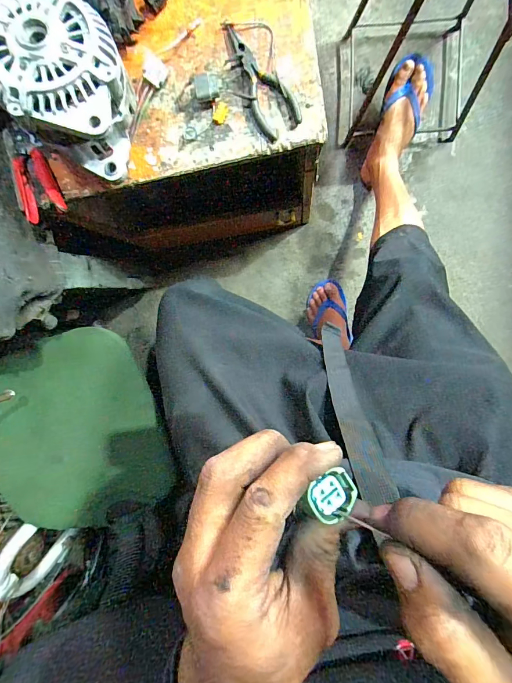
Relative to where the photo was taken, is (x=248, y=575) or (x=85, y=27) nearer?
(x=248, y=575)

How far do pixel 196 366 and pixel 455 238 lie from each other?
787 millimetres

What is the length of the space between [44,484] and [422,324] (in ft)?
2.81

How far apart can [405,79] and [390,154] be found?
154 millimetres

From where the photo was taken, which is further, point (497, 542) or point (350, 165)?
point (350, 165)

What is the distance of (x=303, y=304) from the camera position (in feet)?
3.14

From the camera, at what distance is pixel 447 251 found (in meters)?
0.91

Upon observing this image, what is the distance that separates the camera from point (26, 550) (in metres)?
0.79

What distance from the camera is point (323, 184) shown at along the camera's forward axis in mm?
921

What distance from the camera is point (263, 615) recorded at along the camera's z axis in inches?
5.98

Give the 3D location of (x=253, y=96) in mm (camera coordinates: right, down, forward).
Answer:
(-3, -309, 444)

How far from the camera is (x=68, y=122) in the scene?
1.181ft

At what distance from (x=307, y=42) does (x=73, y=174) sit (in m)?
0.35

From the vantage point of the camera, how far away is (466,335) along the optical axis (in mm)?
441

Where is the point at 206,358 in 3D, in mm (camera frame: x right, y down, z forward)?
(-63, 22, 446)

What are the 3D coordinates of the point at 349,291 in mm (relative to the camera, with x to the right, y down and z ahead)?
(249, -132, 939)

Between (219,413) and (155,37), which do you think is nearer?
(219,413)

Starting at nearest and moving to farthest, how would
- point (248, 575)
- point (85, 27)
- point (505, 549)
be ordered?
point (505, 549), point (248, 575), point (85, 27)

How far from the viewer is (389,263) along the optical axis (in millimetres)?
540

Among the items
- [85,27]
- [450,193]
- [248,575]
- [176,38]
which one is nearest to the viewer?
[248,575]

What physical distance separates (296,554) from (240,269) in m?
0.84

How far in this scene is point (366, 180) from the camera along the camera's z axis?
35.41 inches

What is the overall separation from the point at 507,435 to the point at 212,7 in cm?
60.2
